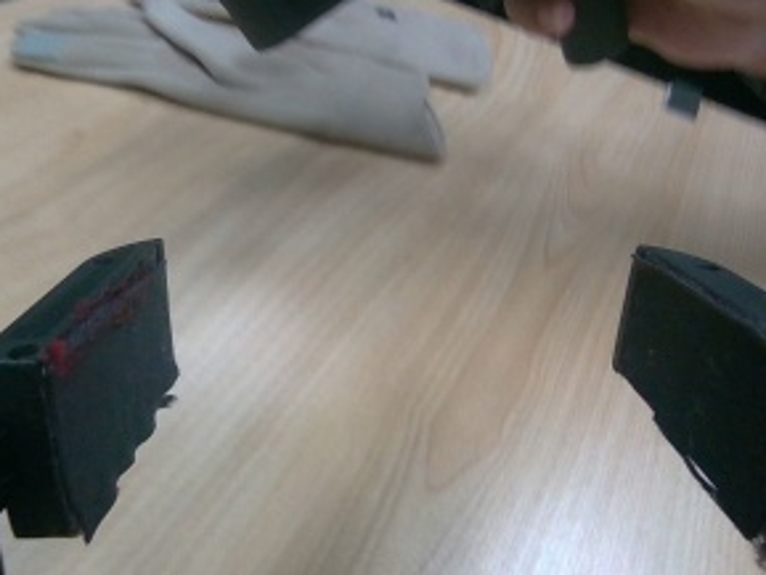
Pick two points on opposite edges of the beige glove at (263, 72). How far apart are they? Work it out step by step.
Real span ≈ 23.0 cm
Edge pixels: (38, 19), (430, 112)
Span in pixels = sqrt((430 - 38)^2 + (112 - 19)^2) = 403 px
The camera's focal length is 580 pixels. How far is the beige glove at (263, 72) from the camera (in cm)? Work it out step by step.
Depth = focal length * real span / span in pixels = 580 * 23.0 / 403 = 33.1 cm
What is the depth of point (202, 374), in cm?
20.1
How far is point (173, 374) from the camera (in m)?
0.098
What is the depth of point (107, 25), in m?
0.330
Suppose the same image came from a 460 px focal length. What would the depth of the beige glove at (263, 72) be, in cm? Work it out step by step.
Depth = focal length * real span / span in pixels = 460 * 23.0 / 403 = 26.3 cm
